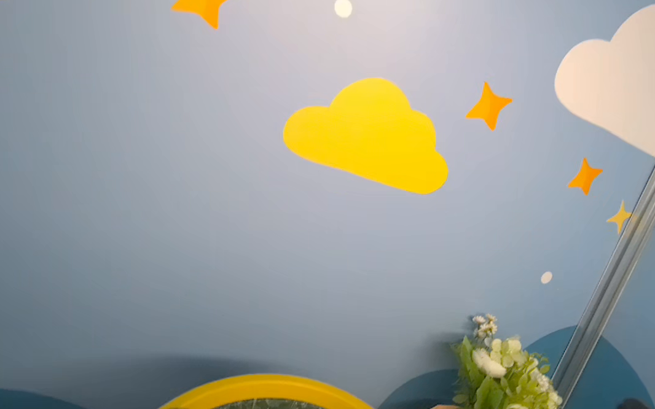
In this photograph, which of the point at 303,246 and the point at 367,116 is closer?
the point at 367,116

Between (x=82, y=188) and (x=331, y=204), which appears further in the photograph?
(x=331, y=204)

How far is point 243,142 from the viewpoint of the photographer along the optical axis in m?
0.52

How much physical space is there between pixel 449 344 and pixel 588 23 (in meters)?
0.54

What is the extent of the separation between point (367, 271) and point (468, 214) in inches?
6.98

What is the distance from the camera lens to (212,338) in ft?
1.99

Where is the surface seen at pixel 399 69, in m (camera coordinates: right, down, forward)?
(0.096, -0.162, 0.518)

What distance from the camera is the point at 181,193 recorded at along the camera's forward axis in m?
0.52

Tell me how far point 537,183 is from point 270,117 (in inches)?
17.07

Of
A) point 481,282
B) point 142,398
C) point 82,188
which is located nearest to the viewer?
point 82,188

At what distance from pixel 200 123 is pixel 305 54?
140mm

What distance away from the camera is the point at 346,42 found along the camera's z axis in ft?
1.62

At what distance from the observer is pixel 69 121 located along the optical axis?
47.3cm

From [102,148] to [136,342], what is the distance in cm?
23.9

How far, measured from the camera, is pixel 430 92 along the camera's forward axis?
53.8cm

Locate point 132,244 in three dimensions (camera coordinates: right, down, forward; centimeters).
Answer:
(-22.0, 4.1, 53.5)

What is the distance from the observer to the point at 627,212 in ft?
2.28

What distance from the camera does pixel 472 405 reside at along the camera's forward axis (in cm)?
59.7

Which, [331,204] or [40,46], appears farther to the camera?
[331,204]

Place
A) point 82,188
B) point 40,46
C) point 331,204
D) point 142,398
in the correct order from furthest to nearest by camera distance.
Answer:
point 142,398
point 331,204
point 82,188
point 40,46

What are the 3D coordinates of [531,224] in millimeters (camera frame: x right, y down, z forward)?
(350, 34, 656)

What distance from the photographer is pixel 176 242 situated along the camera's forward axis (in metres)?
0.55

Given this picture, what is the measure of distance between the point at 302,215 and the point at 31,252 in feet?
0.96
